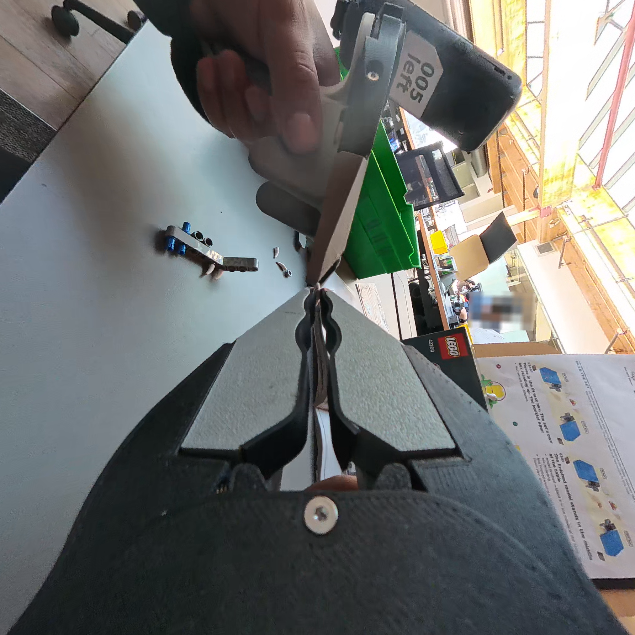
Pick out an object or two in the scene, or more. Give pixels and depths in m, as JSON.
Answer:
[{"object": "grey beam assembly", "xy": [205, 249], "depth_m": 0.201}]

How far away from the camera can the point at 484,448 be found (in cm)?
6.4

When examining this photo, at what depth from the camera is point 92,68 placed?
1021mm

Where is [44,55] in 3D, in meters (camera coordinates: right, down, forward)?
(-0.844, -0.809, 0.892)

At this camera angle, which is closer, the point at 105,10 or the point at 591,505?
the point at 591,505

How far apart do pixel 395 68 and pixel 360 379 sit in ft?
0.564

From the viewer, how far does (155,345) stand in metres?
0.162

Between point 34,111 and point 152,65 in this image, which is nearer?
point 152,65

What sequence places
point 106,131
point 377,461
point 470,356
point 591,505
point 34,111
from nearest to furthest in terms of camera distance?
point 377,461
point 106,131
point 470,356
point 591,505
point 34,111

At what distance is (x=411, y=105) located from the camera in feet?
0.659

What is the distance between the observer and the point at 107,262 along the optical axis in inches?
5.98

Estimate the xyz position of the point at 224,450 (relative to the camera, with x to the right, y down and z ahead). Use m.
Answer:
(-0.021, 0.030, 0.064)

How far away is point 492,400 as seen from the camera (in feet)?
1.438

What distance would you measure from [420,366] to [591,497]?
500mm

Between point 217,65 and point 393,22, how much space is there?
0.094 meters

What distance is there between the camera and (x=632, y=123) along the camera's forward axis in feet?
16.269

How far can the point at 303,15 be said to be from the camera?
0.489ft

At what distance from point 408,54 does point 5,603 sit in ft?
1.033
